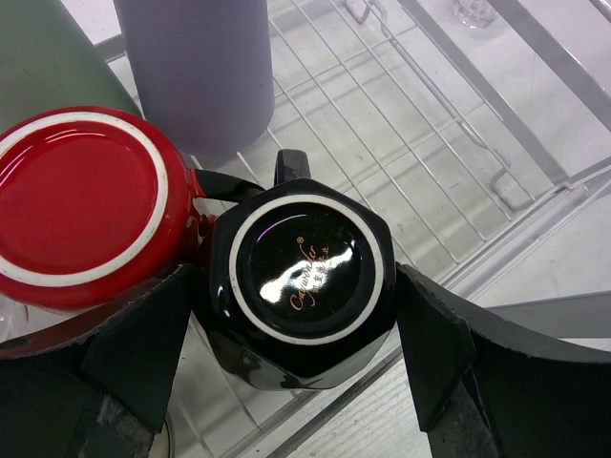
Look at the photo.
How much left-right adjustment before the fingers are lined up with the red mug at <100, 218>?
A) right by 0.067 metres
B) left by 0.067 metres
B)
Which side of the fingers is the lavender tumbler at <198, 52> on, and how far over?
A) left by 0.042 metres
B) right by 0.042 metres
A)
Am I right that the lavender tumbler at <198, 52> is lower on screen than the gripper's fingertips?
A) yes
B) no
B)
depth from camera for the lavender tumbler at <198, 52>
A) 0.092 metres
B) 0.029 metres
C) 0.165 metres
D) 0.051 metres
C)
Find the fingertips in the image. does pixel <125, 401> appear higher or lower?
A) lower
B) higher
A)
